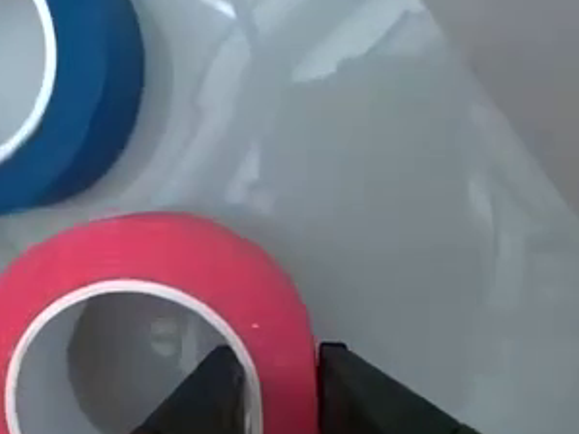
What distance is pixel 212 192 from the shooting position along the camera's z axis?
0.427ft

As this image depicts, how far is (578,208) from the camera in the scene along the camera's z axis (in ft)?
0.409

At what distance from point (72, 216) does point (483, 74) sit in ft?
0.283

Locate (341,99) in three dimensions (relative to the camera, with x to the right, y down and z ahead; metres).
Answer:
(0.010, -0.023, 0.127)

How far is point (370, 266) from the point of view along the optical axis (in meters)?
0.130

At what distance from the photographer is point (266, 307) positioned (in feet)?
0.327

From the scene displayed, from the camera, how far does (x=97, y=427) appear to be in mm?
129

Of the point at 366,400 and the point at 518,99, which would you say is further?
the point at 518,99

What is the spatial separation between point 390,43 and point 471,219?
0.038 m

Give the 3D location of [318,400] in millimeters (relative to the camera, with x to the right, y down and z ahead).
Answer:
(4, 30, 101)

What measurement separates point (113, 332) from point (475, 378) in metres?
0.076

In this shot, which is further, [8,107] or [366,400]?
[8,107]

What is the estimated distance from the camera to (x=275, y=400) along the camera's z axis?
3.83 inches

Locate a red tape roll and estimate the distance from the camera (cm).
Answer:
(136, 376), 13.0 cm

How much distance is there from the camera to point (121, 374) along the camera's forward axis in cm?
13.0

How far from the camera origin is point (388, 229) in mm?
129
